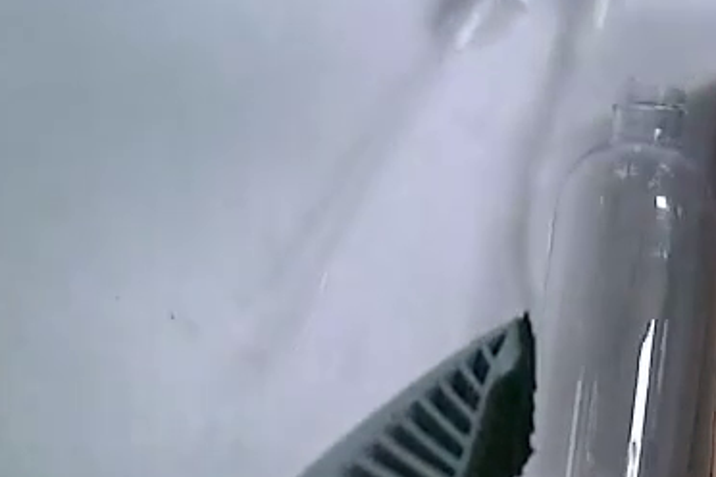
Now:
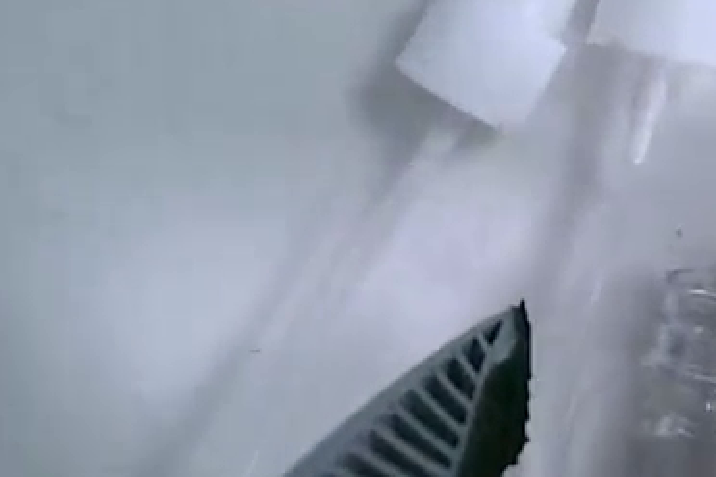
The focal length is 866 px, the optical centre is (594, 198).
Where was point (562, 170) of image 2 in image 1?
[556, 42]
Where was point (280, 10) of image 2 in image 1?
out of view
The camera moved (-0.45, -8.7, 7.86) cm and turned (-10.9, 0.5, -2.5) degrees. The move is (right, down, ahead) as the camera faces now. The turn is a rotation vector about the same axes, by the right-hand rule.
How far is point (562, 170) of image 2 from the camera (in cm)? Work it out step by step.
Same point in image 1: (556, 42)
Lens distortion: small
Without the rotation = (556, 42) rotated by (10.9, -0.5, 2.5) degrees = (557, -138)
Shift in y = -138 - 170 = -308 px
Pixels from centre = -138 - 198 = -336 px
Depth = (focal length × move down - pixels from centre × move ahead) / shift = (866 × (-8.7) - (-336) × 7.86) / (-308) = (-7534.2 - (-2640.96)) / (-308) = -4893.24 / (-308) = 15.9 cm
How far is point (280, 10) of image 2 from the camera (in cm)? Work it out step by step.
Same point in image 1: out of view, so can't triangulate
Depth ≈ 15.2 cm
